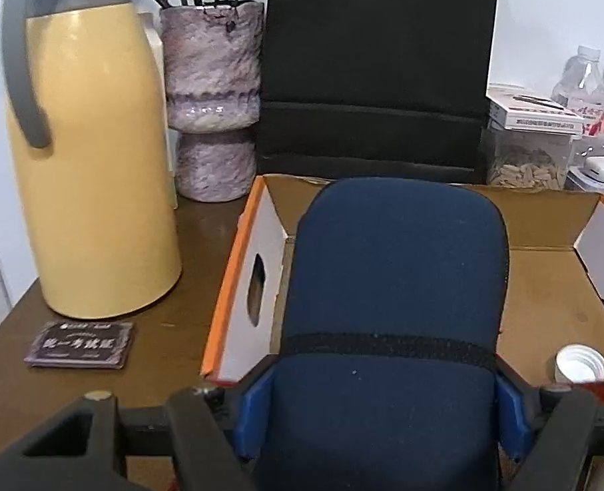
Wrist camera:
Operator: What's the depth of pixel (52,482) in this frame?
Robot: 6.3 centimeters, roughly.
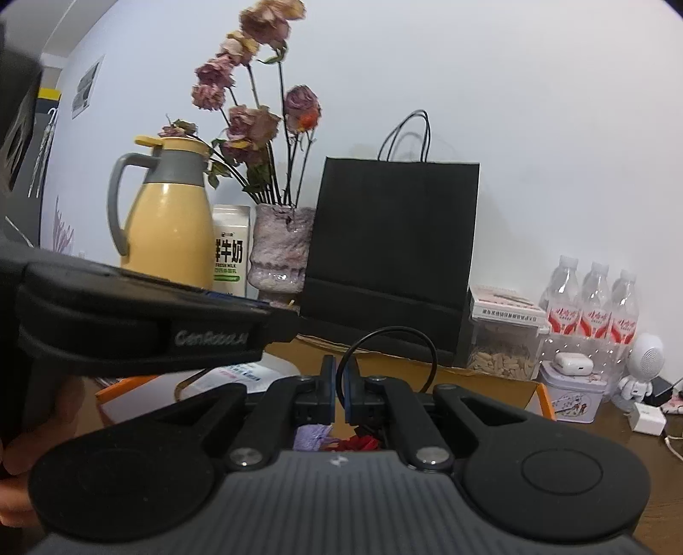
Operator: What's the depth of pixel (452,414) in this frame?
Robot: 7.3 centimeters, roughly.
